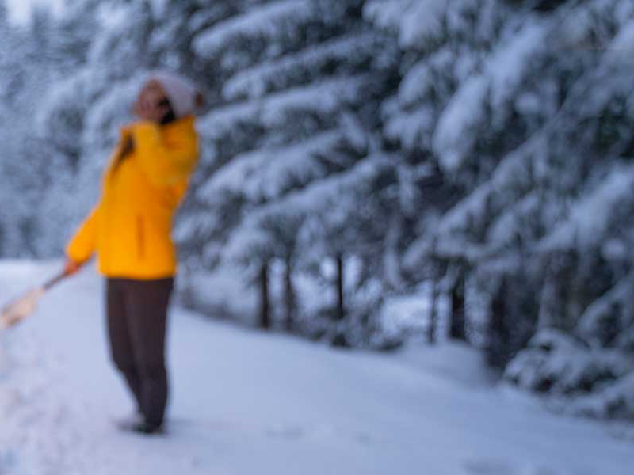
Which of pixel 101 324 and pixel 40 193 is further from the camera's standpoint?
pixel 40 193

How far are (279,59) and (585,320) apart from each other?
4193 millimetres

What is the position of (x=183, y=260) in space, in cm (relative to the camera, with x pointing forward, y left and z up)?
(1136, 188, -32)

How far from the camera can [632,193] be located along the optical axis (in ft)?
24.3

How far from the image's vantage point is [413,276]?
9619mm

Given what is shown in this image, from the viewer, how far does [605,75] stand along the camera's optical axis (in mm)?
7587

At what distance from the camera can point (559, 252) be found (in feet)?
25.9

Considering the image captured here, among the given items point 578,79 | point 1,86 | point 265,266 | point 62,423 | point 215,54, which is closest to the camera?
point 62,423

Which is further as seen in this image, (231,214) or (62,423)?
(231,214)

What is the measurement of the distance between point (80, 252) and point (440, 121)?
419cm

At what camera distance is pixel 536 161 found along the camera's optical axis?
7.59m

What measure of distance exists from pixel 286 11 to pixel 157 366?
5774 mm

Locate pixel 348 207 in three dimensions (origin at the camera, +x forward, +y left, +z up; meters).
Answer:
(8.95, -0.31, 0.33)

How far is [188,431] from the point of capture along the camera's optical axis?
172 inches

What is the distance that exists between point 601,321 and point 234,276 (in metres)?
6.19

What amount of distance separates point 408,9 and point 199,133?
3071mm

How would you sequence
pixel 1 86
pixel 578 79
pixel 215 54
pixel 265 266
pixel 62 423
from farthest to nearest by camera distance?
pixel 1 86 → pixel 265 266 → pixel 215 54 → pixel 578 79 → pixel 62 423

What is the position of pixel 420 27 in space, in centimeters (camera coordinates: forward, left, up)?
(703, -84, 175)

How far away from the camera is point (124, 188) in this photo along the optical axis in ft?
12.6

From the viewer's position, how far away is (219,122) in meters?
9.26

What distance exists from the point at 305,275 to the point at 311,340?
2.85 feet

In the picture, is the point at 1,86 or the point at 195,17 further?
the point at 1,86

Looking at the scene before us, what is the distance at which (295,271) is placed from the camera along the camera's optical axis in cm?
993
